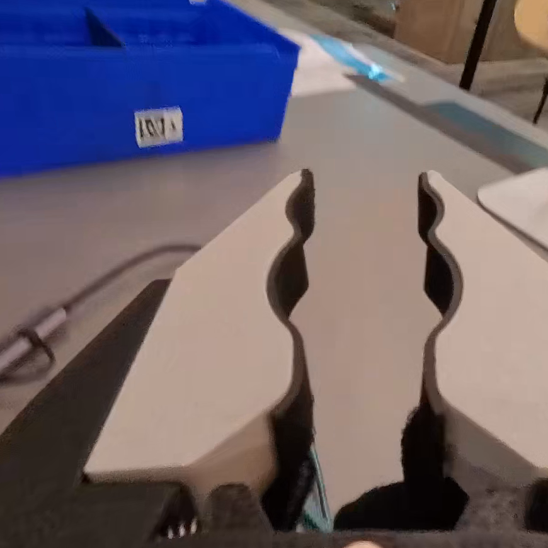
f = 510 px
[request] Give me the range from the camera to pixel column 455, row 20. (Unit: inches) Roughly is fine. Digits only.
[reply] 123
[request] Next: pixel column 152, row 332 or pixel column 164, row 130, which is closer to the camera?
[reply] pixel column 152, row 332
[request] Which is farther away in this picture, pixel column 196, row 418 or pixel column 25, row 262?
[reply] pixel column 25, row 262
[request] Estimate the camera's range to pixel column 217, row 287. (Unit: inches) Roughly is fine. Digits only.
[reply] 4
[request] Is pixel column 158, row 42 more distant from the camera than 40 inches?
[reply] No.
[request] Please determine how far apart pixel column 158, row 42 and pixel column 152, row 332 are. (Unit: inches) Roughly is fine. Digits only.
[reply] 24
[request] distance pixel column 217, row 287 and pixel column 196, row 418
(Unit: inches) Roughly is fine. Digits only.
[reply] 1
